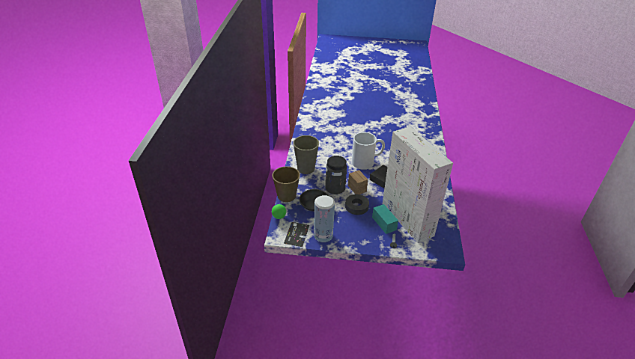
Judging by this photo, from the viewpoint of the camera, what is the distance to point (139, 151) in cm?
116.4

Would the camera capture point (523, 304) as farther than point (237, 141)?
Yes

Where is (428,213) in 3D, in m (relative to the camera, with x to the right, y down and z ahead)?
(0.294, 0.090, 1.246)

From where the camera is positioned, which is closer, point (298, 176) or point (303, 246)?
point (303, 246)

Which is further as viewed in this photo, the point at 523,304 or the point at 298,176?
the point at 523,304

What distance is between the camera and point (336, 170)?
1.393 metres

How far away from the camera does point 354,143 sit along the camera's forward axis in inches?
59.71

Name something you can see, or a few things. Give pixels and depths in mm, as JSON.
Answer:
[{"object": "bowl", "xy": [310, 198], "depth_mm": 1434}, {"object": "block", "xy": [357, 182], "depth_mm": 1426}, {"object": "cup", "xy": [286, 176], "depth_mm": 1444}]

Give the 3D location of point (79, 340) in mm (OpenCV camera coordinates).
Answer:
(-1049, 710, 2073)

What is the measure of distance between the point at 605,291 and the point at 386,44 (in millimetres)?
1630

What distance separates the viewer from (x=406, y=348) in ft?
6.799

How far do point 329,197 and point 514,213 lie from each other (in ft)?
6.152

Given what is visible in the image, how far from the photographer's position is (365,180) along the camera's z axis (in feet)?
4.707

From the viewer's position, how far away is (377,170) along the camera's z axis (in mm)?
1514

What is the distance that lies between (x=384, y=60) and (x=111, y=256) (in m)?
1.693

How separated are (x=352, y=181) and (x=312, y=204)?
0.477 ft

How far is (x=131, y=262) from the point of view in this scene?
2.416 m

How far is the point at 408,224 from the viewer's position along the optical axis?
132.5 centimetres
